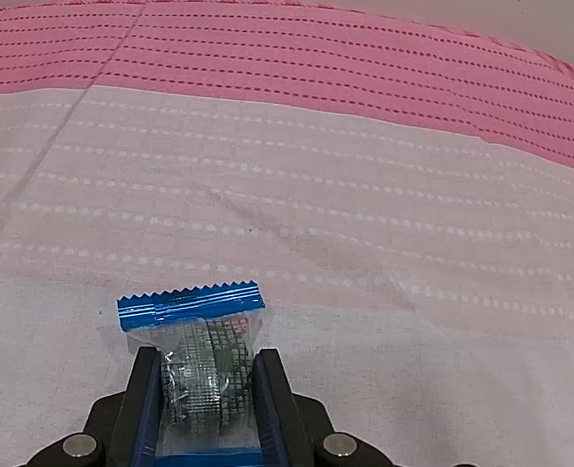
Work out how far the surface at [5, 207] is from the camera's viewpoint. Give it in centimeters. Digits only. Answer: 15.2
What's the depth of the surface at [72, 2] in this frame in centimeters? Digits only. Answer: 29.5
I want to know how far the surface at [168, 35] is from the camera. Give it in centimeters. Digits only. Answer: 26.9
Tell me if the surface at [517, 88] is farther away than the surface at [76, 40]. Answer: yes
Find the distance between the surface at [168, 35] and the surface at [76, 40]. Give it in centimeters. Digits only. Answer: 6.5
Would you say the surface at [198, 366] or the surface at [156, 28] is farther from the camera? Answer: surface at [156, 28]
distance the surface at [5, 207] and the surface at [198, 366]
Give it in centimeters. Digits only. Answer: 11.4
